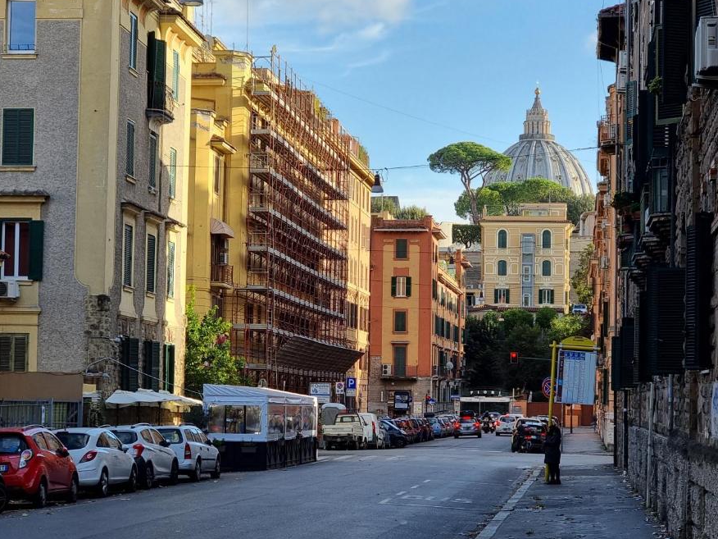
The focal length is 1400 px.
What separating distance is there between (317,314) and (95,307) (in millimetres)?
38656

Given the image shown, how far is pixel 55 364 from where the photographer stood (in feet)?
135

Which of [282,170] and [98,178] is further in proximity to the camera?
[282,170]

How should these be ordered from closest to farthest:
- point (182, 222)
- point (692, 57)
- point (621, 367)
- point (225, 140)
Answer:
point (692, 57), point (621, 367), point (182, 222), point (225, 140)

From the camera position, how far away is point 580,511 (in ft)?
83.7

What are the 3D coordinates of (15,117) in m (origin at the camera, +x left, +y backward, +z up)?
(10.20, -41.76, 4.51)

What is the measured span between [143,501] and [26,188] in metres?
16.9

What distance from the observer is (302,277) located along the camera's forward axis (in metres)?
75.4

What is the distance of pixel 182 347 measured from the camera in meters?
49.7

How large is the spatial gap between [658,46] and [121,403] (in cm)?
2413

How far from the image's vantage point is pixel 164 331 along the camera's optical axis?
4736cm

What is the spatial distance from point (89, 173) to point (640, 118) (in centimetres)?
2187

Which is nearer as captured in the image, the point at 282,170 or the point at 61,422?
the point at 61,422

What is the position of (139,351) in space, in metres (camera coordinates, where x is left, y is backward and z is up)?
(6.90, -44.14, -2.58)

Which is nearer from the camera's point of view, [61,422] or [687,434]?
[687,434]

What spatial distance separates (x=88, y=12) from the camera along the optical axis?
41612mm

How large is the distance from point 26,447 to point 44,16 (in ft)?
66.7

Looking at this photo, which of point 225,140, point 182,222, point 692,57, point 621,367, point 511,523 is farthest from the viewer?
point 225,140

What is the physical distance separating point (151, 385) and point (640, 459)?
2082 cm

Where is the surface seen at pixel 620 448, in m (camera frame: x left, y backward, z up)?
(-8.00, -42.90, -5.48)

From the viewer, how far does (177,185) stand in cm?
4867

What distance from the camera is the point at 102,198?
4114 cm

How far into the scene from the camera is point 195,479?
117ft
